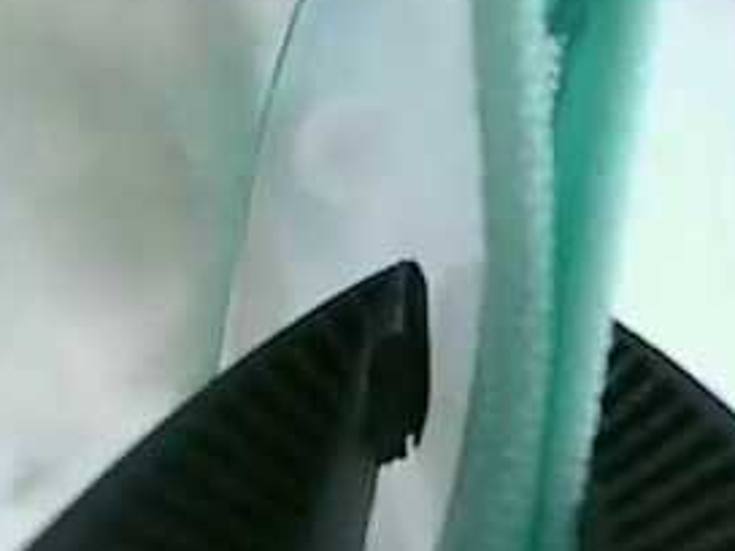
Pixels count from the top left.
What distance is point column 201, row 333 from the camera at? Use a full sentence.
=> The distance between the lens and point column 201, row 333 is 29.1 cm.
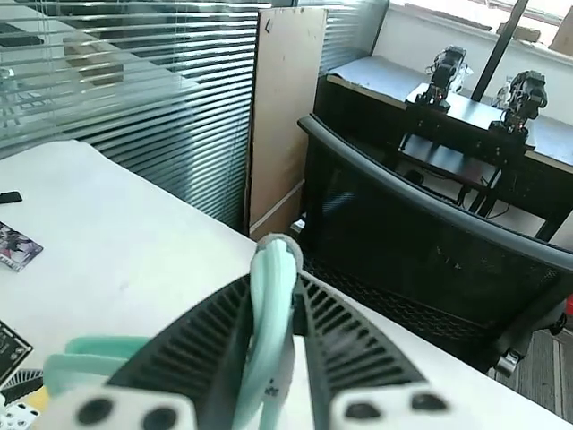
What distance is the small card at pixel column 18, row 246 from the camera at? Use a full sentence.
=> The distance between the lens and the small card at pixel column 18, row 246 is 53.7 cm.
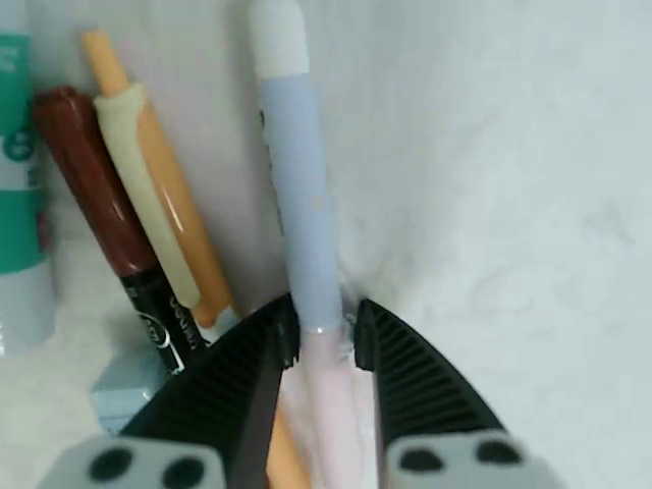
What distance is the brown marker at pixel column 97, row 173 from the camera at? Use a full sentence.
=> The distance between the lens and the brown marker at pixel column 97, row 173 is 12.5 cm.
